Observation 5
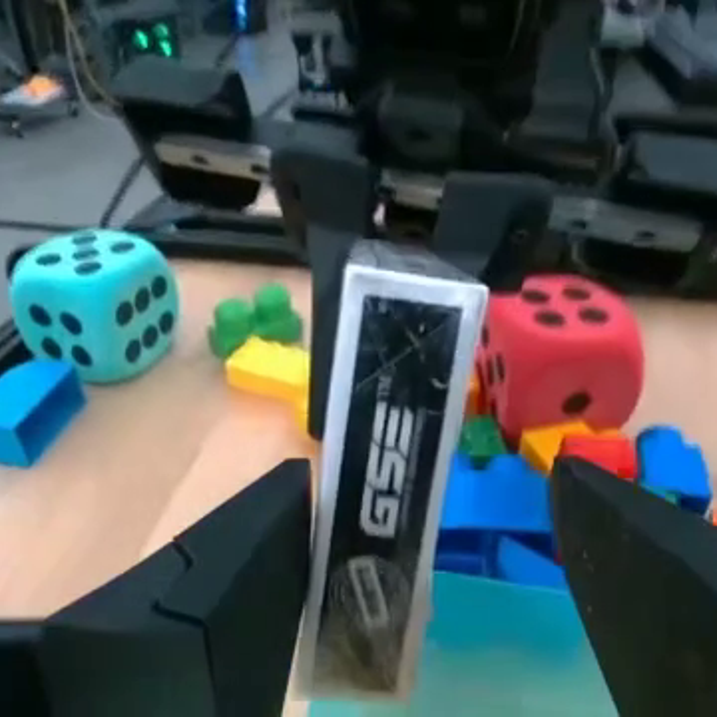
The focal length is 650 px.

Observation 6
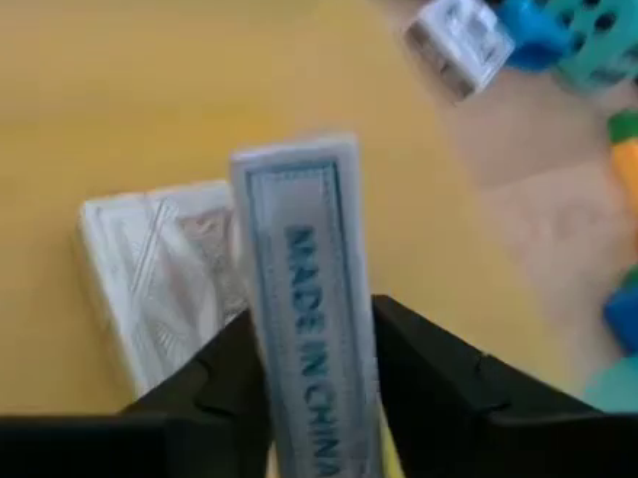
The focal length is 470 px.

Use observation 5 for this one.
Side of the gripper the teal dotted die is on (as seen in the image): left
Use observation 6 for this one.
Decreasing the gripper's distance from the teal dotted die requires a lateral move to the right.
